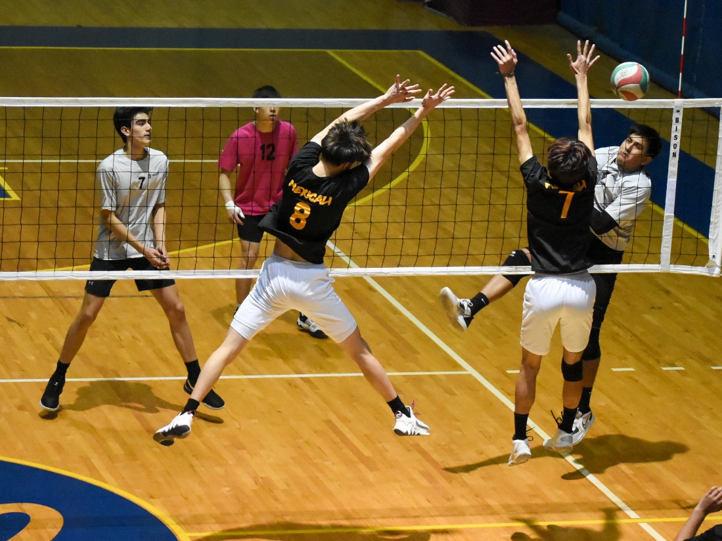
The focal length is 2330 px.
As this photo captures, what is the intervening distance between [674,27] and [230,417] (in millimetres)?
18605

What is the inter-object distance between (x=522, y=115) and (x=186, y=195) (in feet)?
41.7

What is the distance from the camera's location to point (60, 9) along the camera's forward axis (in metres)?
41.9

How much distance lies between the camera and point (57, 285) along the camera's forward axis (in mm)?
22300

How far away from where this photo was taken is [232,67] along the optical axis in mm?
36477

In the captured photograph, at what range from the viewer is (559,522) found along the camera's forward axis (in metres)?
15.7

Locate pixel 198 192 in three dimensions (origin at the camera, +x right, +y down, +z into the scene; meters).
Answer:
(-1.90, -0.91, 27.15)

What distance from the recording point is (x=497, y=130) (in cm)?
3199

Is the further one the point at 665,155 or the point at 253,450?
the point at 665,155

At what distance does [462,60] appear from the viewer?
124 ft

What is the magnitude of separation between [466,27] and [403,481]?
25471 millimetres

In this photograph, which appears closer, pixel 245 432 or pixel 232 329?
pixel 232 329

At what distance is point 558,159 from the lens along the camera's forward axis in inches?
561

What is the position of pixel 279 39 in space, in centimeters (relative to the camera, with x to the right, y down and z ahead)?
(-140, -398, 4008)

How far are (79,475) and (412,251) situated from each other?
346 inches

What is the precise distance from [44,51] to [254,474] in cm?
2155

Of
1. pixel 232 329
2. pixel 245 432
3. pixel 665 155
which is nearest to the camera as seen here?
pixel 232 329

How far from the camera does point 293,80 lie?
3514cm

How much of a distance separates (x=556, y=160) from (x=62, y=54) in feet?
76.6

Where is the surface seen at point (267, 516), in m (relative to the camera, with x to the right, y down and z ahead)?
(-0.62, 1.63, 15.49)

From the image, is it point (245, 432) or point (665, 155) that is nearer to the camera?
point (245, 432)

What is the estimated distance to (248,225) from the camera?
19710 mm

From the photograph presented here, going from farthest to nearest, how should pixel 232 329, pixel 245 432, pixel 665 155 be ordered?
pixel 665 155
pixel 245 432
pixel 232 329
